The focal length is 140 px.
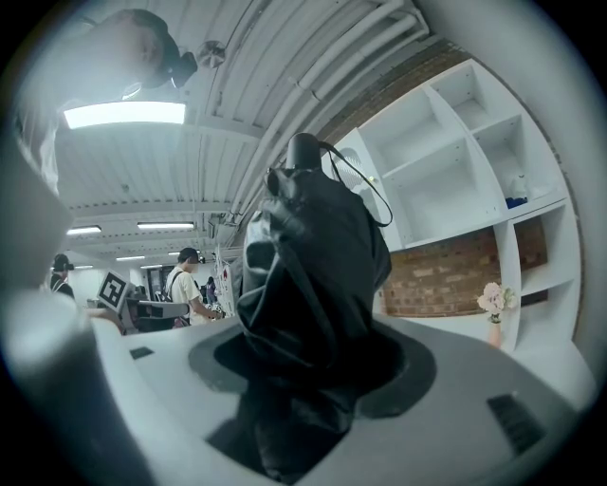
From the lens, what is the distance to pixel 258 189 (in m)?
1.954

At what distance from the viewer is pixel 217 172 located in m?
1.872

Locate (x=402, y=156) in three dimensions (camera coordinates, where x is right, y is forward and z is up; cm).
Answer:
(52.8, 64.5, 47.4)

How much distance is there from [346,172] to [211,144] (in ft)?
5.788

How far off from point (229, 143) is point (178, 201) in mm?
1693

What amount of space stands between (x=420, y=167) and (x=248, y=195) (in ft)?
6.956

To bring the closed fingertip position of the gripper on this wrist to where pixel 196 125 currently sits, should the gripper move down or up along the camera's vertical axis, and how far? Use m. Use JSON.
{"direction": "up", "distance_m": 1.128}

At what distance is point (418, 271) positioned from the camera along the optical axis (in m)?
0.685

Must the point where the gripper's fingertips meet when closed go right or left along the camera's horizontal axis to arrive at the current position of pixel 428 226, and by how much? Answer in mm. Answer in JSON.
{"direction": "right", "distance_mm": 603}

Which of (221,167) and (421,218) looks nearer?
(421,218)

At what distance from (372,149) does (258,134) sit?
52.26 inches

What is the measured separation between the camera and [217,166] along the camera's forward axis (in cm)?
176.7

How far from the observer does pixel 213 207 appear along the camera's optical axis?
2603 millimetres

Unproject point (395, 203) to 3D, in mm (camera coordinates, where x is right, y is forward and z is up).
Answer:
(398, 578, 169)

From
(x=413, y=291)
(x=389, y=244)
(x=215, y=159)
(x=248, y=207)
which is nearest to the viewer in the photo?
(x=389, y=244)

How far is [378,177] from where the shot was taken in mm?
549

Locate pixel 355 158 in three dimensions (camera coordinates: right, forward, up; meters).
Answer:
(0.235, 0.637, 0.408)

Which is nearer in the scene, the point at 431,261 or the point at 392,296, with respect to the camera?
the point at 431,261

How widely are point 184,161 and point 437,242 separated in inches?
107.62

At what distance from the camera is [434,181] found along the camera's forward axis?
536mm

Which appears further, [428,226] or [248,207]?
[248,207]

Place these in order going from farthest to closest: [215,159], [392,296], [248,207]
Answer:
[248,207], [215,159], [392,296]

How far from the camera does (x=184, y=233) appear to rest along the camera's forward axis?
10.225 feet

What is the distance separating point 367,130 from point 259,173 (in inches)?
57.29

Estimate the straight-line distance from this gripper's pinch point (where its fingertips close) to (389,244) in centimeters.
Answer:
54.8

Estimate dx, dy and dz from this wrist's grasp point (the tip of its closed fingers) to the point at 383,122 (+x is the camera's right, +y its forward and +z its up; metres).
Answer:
(0.390, 0.446, 0.652)

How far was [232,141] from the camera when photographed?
144.7cm
